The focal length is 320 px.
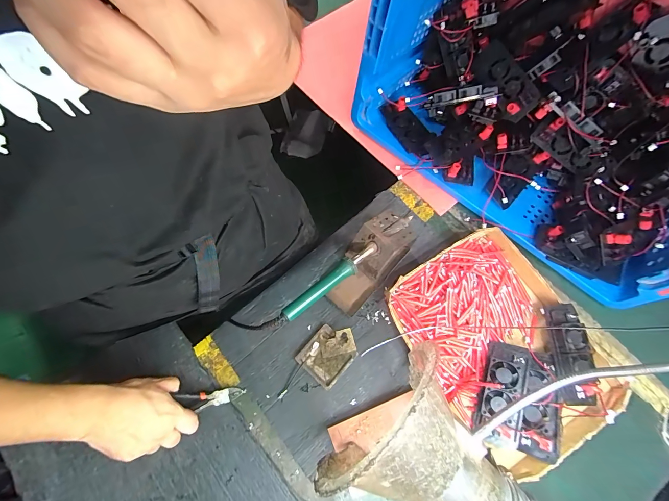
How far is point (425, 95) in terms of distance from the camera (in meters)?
0.594

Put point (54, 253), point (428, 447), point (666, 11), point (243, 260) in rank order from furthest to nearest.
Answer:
point (666, 11)
point (243, 260)
point (428, 447)
point (54, 253)

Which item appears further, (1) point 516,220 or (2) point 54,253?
(1) point 516,220

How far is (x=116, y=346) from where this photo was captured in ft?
1.608

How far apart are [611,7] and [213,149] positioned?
0.642m

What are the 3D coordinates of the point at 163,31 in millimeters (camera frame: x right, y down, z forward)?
(-68, -87, 124)

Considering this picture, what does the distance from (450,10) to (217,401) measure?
2.359 feet

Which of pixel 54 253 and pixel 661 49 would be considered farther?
pixel 661 49

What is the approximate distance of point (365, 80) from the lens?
54.7 cm

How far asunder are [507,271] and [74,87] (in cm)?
57.7

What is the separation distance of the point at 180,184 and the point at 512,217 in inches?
21.53

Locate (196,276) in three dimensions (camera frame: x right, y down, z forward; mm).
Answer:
(-159, 30, 362)

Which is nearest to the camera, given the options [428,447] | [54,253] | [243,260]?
[54,253]

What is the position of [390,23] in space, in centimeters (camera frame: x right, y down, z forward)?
(8.3, -33.4, 46.4)

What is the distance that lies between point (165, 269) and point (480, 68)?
62.9 cm

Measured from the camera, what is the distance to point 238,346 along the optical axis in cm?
49.8

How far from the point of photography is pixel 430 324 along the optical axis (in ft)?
1.619

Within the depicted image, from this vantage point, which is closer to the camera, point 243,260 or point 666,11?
point 243,260

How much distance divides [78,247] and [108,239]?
0.022m

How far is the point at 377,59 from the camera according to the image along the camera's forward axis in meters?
0.505

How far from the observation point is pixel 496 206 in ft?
1.878

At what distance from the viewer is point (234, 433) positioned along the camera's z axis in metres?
0.458

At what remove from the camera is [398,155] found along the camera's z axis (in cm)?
61.8
